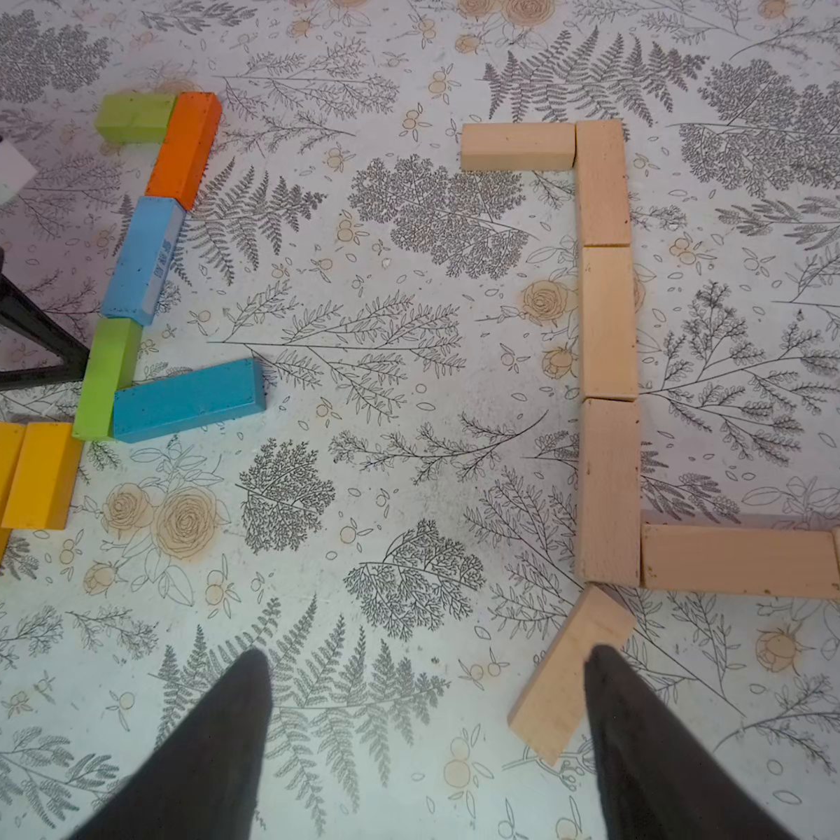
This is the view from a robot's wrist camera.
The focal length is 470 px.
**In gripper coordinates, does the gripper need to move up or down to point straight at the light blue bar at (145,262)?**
up

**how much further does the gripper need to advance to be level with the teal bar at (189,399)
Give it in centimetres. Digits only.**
19.6

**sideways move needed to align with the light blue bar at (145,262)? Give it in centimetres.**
left 19.2

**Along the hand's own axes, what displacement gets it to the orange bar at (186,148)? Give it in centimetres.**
left 17.7, up 9.5, forward 32.3

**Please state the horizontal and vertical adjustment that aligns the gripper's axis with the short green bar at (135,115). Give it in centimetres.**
left 22.4, up 11.6

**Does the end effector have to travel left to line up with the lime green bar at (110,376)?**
yes

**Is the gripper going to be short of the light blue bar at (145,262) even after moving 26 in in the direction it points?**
no

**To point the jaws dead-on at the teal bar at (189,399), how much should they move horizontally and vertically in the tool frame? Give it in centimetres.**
left 14.5, down 3.4

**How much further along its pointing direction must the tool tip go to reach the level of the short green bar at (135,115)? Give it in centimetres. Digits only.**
35.0

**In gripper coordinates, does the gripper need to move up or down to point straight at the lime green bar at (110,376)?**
down

